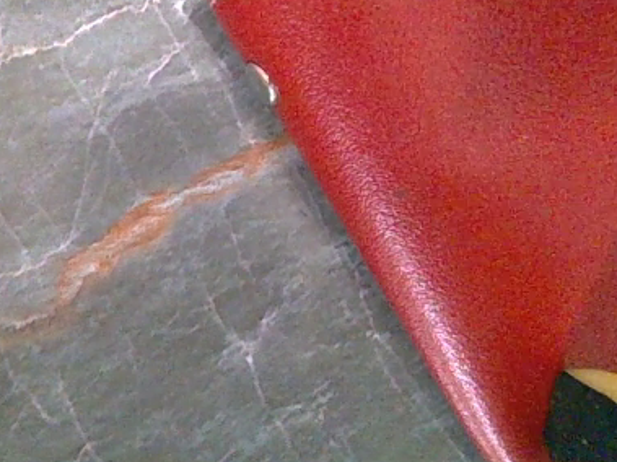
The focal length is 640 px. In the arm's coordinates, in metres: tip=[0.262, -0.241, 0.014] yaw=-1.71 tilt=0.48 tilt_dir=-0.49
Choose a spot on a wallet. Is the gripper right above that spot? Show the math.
Wallet: pixel (495, 28)
Where the gripper would land: (223, 392)
Offset right in the image ≈ 0.035 m
Offset up in the image ≈ 0.052 m
Image right, in the arm's axes = (cos(yaw), sin(yaw)) = (cos(-1.71), sin(-1.71)) = (-0.139, -0.990)
Image up, in the arm's axes = (-sin(yaw), cos(yaw)) = (0.990, -0.139)
Move = offset right · image right + offset up · image up = 0.035 · (-0.139, -0.990) + 0.052 · (0.990, -0.139) = (0.047, -0.042) m
Goal = tip + move = (0.262, -0.241) + (0.047, -0.042) = (0.309, -0.283) m
Length of the move = √(0.047² + (-0.042)²) = 0.063 m
Lined up (within 0.02 m)? 0.063 ≥ 0.02, so no
